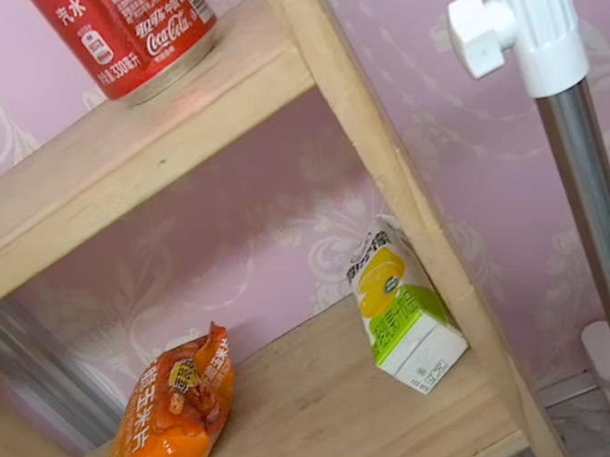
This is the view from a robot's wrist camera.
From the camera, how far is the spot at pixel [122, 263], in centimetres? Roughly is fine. 55
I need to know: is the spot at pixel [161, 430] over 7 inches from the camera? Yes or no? yes
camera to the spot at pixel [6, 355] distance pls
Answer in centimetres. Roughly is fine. 56
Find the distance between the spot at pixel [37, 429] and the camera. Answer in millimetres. 558
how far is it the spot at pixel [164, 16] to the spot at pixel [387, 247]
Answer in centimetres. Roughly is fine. 20
